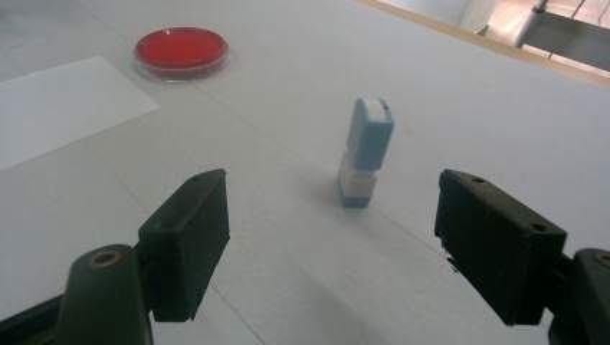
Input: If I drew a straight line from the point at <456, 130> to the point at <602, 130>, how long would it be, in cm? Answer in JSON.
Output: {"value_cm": 13.4}
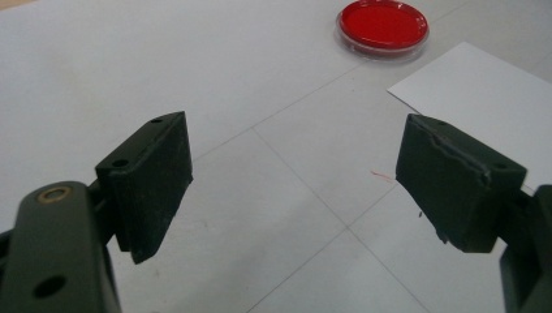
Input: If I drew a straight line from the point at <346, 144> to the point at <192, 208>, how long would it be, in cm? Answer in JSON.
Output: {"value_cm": 10.6}
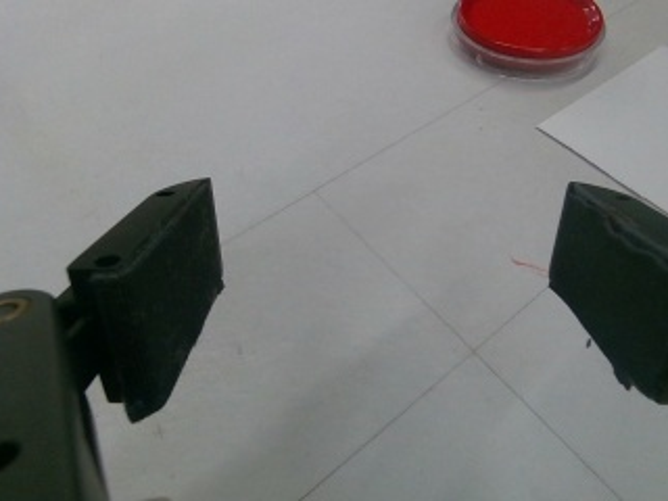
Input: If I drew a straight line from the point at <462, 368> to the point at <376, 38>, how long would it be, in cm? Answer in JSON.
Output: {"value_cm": 19.5}
